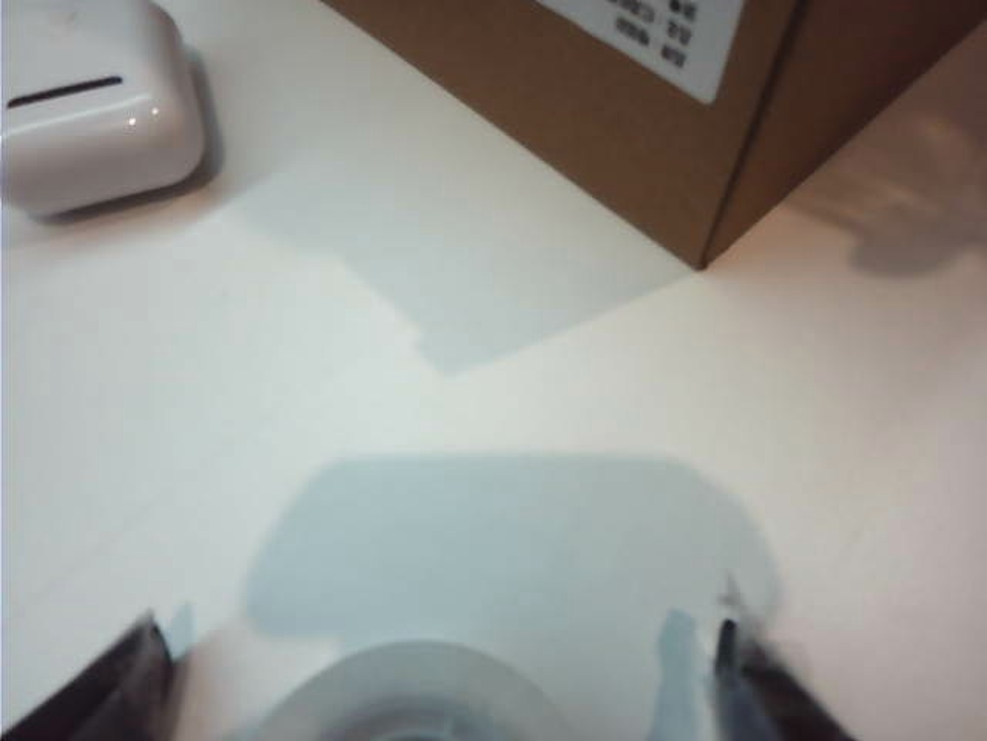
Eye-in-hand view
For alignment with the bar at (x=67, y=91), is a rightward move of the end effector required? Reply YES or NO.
NO
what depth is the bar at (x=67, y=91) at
Approximately 0.128 m.
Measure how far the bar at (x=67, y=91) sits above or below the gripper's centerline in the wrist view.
The bar at (x=67, y=91) is 0.062 m up.
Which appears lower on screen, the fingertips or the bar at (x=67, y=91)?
The fingertips are lower in the photo.
